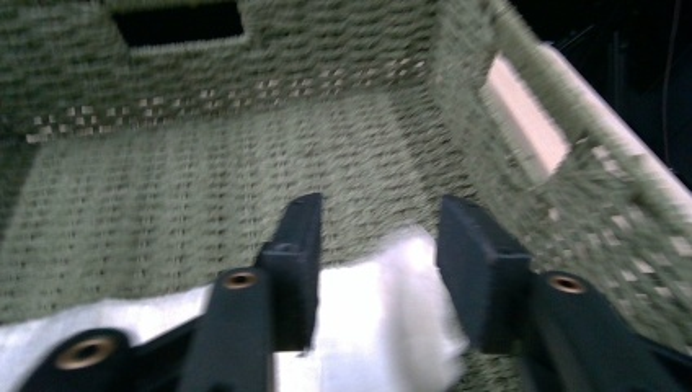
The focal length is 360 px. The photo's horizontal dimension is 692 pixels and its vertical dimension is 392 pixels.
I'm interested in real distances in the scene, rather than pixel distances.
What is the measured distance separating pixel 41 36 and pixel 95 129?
86 millimetres

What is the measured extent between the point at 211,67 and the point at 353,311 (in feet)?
0.678

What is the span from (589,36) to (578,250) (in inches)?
44.54

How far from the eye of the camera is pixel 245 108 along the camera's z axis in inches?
12.21

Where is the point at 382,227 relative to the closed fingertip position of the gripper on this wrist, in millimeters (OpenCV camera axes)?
(17, 16, 133)

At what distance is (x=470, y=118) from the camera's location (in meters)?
0.247

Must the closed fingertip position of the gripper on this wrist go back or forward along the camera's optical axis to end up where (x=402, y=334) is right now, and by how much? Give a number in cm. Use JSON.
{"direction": "forward", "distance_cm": 8.6}

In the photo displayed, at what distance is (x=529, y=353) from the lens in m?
0.069

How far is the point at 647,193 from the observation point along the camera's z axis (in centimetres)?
12.7

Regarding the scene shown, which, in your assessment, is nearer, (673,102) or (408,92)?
(408,92)

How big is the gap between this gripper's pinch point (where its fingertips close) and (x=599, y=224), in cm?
10.5

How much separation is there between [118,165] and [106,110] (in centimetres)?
4.6

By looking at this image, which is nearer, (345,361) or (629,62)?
(345,361)

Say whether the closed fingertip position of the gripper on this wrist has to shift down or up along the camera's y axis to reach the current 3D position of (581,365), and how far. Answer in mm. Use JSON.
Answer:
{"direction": "down", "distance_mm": 17}

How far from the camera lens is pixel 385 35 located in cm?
28.1

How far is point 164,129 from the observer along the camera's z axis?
0.983 ft

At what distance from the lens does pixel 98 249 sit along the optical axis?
0.240 metres

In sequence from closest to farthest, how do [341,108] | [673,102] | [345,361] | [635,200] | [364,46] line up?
1. [635,200]
2. [345,361]
3. [364,46]
4. [341,108]
5. [673,102]

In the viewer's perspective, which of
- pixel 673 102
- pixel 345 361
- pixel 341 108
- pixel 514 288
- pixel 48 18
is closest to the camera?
pixel 514 288

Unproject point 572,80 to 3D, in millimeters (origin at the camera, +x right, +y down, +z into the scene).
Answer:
(101, -51, 157)

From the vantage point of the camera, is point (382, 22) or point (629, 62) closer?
point (382, 22)

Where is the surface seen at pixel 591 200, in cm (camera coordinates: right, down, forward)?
(10.5, 0.2, 15.1)

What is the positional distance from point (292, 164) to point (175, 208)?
92 mm

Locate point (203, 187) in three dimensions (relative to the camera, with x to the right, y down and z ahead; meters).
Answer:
(-0.108, -0.007, 0.268)

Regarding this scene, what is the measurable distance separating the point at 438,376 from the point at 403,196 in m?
0.120

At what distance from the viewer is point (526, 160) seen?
0.193m

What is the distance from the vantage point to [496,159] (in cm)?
22.0
